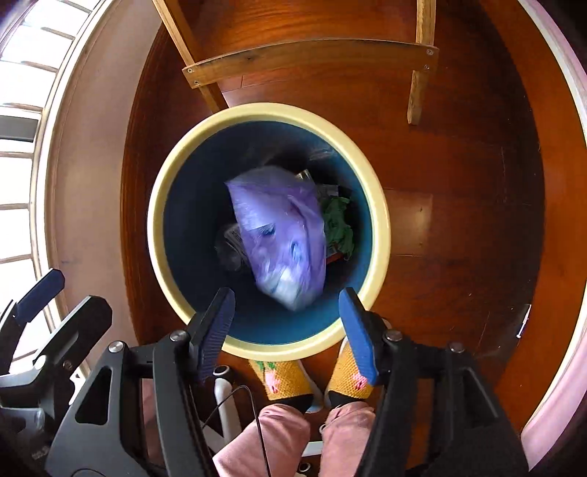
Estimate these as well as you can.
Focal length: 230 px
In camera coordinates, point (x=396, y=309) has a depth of 36 cm.
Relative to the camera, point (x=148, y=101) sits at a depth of 48 cm.
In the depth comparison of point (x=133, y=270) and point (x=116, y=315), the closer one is point (x=116, y=315).
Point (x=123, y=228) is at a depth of 46 cm.
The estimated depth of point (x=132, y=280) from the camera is 49 cm.
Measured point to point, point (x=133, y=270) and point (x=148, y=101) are 47 cm apart.
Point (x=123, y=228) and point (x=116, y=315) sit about 22 cm from each other.
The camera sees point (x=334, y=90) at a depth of 37 cm.
